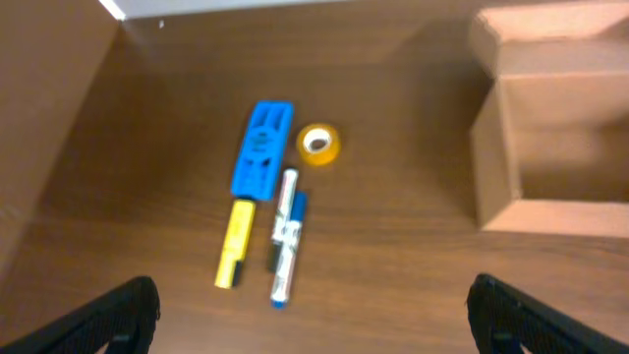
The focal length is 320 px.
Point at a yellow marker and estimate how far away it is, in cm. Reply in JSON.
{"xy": [241, 219], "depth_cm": 41.5}
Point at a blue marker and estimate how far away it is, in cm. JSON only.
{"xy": [280, 293], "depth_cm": 36.6}
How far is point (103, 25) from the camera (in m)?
0.626
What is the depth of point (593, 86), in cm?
32.3
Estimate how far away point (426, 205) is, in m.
0.387
